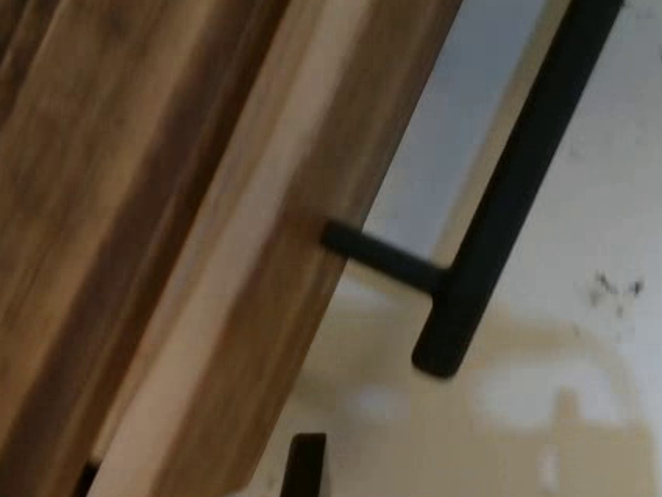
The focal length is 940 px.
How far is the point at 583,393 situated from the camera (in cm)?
33.7

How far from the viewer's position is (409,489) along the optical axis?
0.34 m

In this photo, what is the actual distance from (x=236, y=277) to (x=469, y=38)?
16.6cm

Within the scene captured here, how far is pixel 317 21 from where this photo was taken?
0.821ft

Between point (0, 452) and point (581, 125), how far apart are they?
231mm

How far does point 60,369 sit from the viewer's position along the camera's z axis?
23.3 centimetres

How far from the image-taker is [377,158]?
1.053 feet

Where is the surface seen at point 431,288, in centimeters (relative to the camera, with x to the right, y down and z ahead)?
(3.0, 1.2, 28.4)

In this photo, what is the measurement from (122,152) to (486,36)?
0.18 m

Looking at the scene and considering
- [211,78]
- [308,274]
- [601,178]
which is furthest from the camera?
[601,178]

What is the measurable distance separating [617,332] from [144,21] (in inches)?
7.82

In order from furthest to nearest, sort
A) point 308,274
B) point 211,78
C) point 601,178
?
point 601,178 > point 308,274 > point 211,78

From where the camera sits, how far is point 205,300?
9.70 inches

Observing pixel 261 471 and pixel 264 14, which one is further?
pixel 261 471

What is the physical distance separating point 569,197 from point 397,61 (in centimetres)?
9.4

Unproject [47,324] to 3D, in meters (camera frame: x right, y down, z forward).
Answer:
(-0.069, 0.019, 0.234)

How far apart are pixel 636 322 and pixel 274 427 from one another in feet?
0.45

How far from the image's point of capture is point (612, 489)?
330 millimetres

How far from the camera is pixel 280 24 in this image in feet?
0.81

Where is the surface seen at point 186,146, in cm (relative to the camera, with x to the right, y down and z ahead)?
(-3.6, -2.5, 23.6)

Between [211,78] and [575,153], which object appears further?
[575,153]

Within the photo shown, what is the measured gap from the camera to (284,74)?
24.9 centimetres

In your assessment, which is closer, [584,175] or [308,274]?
[308,274]
